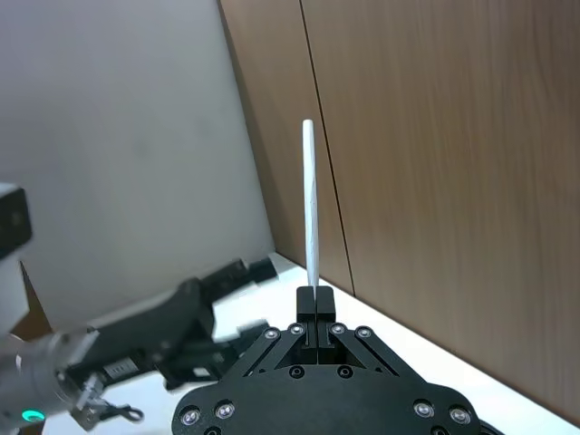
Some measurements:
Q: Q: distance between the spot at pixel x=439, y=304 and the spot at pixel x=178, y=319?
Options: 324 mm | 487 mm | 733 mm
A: 324 mm
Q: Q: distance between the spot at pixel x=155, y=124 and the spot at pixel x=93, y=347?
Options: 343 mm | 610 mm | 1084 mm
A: 610 mm
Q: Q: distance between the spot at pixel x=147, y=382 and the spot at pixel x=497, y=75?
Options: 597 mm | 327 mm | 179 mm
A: 597 mm
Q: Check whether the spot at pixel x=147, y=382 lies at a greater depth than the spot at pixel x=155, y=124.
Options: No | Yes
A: No
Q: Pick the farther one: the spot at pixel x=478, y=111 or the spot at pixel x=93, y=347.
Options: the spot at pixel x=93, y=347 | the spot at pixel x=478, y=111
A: the spot at pixel x=478, y=111
